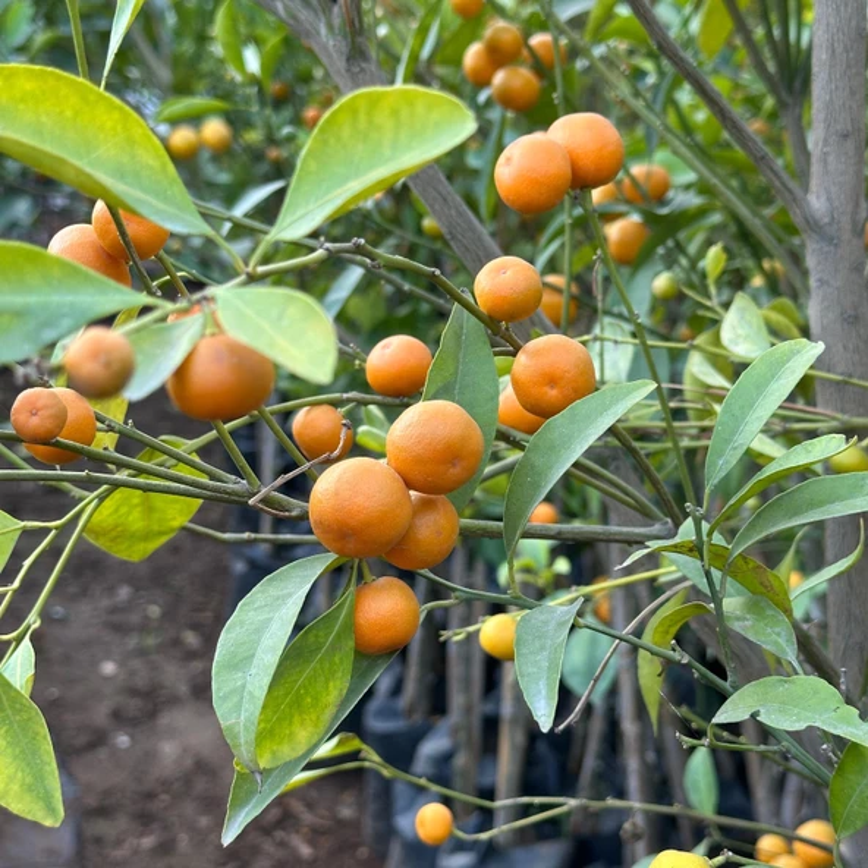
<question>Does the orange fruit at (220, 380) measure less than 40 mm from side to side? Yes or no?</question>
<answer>yes</answer>
